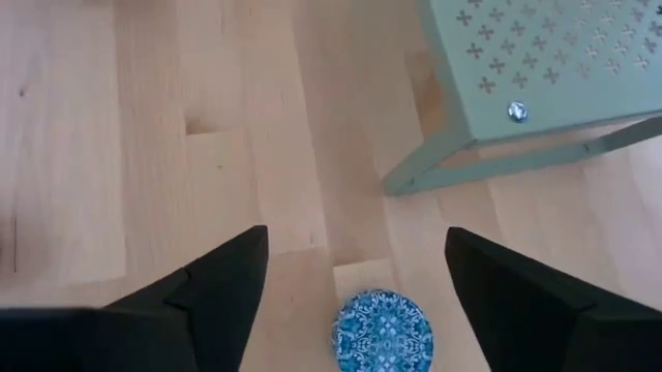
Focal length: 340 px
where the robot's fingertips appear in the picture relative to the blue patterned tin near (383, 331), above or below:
above
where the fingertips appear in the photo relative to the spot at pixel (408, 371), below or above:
above
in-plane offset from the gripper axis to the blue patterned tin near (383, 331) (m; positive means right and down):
(+0.022, +0.098)
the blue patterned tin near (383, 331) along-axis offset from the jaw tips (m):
0.061
